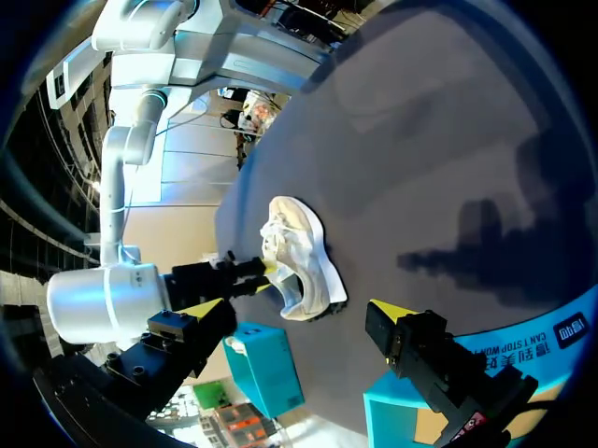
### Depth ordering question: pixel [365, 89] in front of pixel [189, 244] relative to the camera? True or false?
True.

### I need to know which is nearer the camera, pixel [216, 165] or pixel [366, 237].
Pixel [366, 237].

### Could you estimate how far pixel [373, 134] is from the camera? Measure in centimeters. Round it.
30 cm.

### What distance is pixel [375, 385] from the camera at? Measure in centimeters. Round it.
16 cm.

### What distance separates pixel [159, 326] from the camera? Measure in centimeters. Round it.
6 cm.

